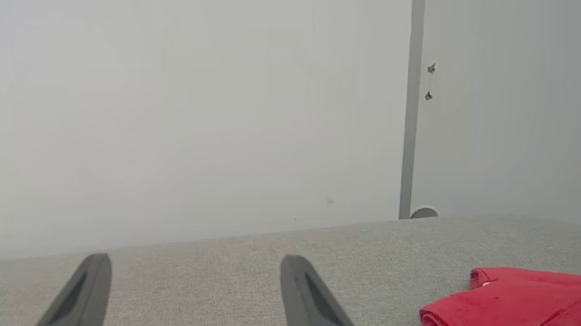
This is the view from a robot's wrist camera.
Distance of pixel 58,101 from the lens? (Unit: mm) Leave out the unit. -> 560
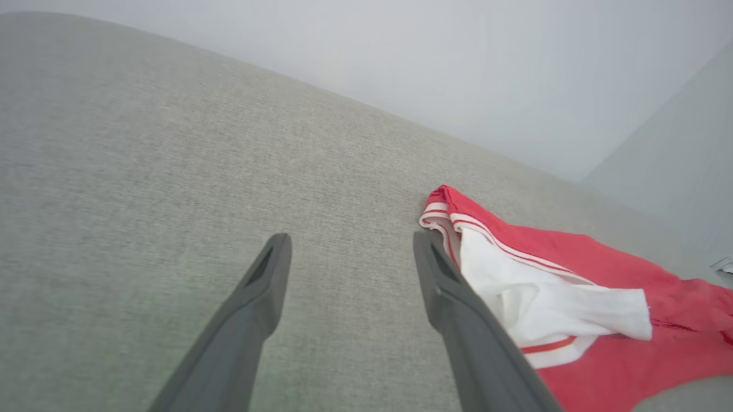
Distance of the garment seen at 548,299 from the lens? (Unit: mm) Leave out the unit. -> 202
